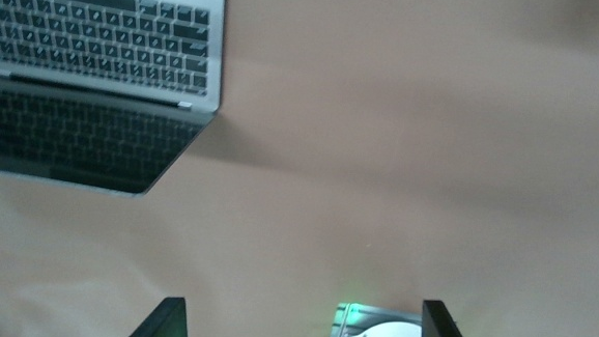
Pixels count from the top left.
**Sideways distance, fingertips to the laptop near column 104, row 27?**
Looks like 251 millimeters to the left.

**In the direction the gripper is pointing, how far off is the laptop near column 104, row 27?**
319 millimeters more.

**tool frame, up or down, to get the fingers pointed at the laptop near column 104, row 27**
Move up.

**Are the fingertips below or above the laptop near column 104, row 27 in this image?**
The fingertips appear below the laptop near column 104, row 27 in the image.

